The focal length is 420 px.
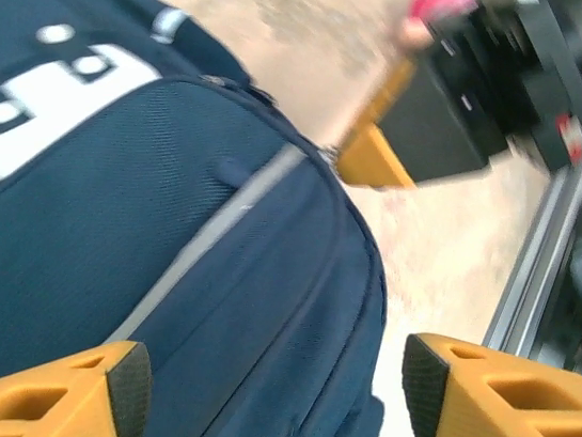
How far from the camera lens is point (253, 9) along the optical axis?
0.45m

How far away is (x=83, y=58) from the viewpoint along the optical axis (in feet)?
0.85

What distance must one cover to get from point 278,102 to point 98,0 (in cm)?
17.6

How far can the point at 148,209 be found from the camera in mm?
214

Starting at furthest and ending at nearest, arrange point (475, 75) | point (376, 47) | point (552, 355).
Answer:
1. point (376, 47)
2. point (552, 355)
3. point (475, 75)

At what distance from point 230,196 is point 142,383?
0.13 m

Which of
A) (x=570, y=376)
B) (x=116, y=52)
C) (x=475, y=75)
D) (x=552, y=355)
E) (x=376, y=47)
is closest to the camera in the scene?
(x=570, y=376)

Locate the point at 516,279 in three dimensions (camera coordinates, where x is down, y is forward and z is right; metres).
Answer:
(0.055, 0.389, 0.205)

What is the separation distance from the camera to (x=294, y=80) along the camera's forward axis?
0.42m

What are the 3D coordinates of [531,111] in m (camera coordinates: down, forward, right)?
(-0.041, 0.163, 0.093)

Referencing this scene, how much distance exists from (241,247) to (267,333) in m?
0.04

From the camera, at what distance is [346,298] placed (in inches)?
8.23

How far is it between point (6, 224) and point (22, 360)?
0.07 metres

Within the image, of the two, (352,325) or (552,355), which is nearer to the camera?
(352,325)

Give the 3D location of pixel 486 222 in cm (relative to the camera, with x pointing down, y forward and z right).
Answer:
(0.4, 40.8, 18.7)

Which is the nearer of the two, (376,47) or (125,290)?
(125,290)

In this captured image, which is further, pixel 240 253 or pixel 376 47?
pixel 376 47

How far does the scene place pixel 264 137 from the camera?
0.22 m

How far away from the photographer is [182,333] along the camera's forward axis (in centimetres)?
18.1

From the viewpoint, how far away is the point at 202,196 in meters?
0.22

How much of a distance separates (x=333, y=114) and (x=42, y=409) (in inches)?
14.88

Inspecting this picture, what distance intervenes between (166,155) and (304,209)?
8.3cm

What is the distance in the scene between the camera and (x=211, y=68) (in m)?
0.32
